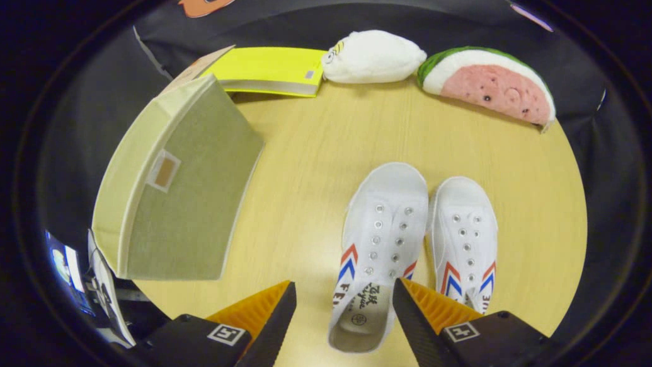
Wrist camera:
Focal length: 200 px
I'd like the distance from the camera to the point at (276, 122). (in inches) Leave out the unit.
13.3

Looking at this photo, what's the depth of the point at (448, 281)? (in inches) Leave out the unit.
5.7

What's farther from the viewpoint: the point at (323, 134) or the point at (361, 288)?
point at (323, 134)

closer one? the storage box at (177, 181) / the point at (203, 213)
storage box at (177, 181)

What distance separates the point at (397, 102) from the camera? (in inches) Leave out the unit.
12.7

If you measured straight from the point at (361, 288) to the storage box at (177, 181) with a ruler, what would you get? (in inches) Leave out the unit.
9.0

